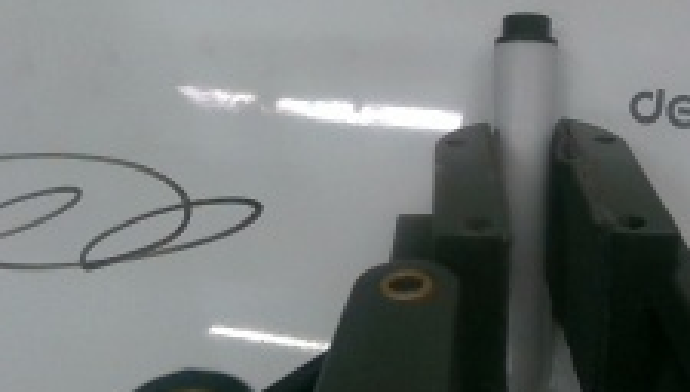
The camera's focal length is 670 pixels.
Question: Which one's further back, pixel x=467, y=133 or pixel x=326, y=75?
Answer: pixel x=326, y=75

Question: I'd like to know which is nearer the camera: pixel x=170, y=365 or pixel x=651, y=151.
Answer: pixel x=651, y=151

Question: Tell me the distance from the viewpoint to the white marker at x=525, y=102. In cm, please.
Answer: 8.7

Question: Give me the range from the camera to pixel x=654, y=16. In cm, please.
Answer: 10.3

Question: Compute the depth of pixel x=437, y=390 in camera coordinates. In cm, please.
Answer: 5.8

Question: What is the depth value of pixel x=99, y=200 in cm?
Answer: 13.7

Question: Tell me how far it is between the white marker at x=525, y=102 and pixel x=170, y=365. In cm, please.
Answer: 8.3

